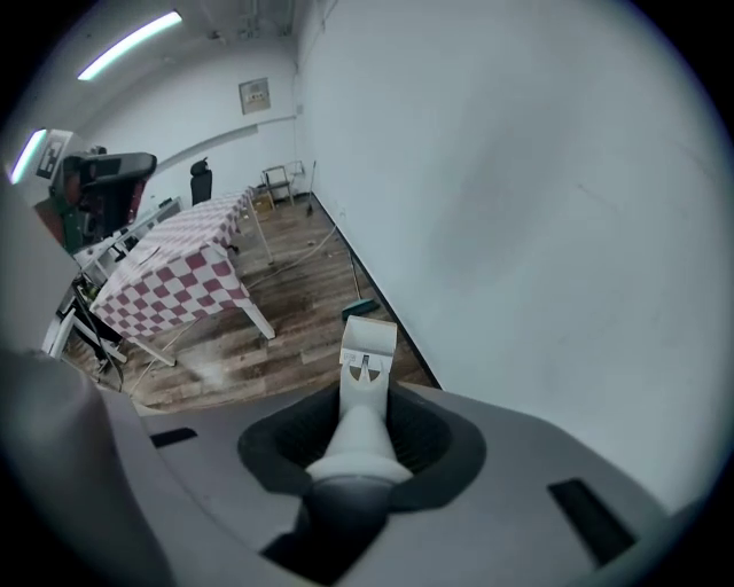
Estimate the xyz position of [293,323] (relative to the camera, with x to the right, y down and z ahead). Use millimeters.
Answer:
(-504, 184, 1135)

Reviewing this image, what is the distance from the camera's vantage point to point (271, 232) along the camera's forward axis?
203.4 cm

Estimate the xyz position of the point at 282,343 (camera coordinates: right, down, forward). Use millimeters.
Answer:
(-540, 298, 1038)

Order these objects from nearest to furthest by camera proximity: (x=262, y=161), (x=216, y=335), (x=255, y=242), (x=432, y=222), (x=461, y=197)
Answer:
(x=461, y=197) < (x=432, y=222) < (x=216, y=335) < (x=255, y=242) < (x=262, y=161)

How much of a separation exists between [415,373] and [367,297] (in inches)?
24.63

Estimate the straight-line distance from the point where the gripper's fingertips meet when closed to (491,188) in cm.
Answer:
49.4

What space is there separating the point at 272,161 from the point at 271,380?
3224mm

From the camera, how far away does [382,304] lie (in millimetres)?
1228

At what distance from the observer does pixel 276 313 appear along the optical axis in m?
1.192

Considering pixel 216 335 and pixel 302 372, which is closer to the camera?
pixel 302 372

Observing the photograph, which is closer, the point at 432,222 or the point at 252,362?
the point at 432,222

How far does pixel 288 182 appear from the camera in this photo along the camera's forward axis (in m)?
2.358

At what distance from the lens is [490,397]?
19.09 inches

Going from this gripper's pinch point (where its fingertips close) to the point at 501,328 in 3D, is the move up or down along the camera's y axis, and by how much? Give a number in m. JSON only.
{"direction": "down", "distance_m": 0.035}

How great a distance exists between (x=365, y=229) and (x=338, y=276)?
470 mm

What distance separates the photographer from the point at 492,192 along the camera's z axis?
0.326 m

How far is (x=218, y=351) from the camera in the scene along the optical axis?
964 millimetres

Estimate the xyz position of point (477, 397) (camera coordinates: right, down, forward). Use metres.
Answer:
(0.430, 0.386, 0.547)

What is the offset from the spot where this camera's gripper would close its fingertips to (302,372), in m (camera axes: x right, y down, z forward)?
(-0.362, 0.378, 0.814)

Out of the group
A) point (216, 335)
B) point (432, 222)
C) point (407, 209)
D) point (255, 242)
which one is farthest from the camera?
point (255, 242)

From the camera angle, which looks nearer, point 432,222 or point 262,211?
point 432,222

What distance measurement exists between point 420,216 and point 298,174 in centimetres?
304.9

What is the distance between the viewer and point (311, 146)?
6.298 feet

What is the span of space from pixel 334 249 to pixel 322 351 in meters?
1.089

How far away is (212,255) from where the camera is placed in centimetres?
52.8

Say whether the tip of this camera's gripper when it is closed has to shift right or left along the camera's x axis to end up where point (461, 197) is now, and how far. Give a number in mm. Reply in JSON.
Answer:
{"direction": "right", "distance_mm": 278}

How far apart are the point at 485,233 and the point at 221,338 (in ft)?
5.177
